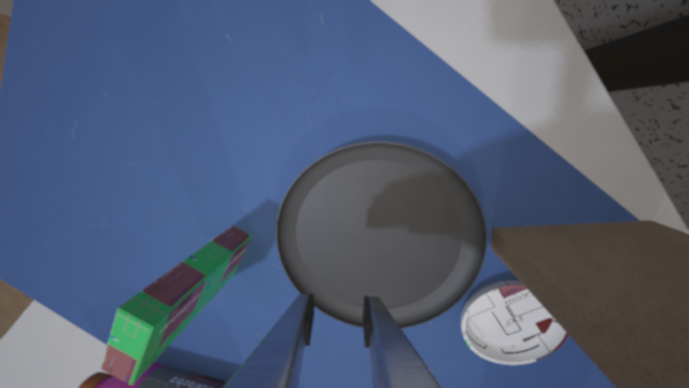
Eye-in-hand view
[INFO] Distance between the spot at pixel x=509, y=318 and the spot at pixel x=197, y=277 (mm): 222
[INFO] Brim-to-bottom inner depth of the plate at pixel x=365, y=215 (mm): 9
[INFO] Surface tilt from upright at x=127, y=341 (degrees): 90
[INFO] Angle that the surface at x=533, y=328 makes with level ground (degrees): 0
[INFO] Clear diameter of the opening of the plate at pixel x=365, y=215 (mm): 147
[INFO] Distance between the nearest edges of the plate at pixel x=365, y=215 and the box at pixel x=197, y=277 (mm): 25
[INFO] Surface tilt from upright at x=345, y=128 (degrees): 90
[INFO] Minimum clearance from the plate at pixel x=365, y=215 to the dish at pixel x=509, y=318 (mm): 7
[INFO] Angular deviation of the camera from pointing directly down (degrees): 19
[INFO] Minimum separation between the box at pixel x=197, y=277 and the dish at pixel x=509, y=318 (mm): 173
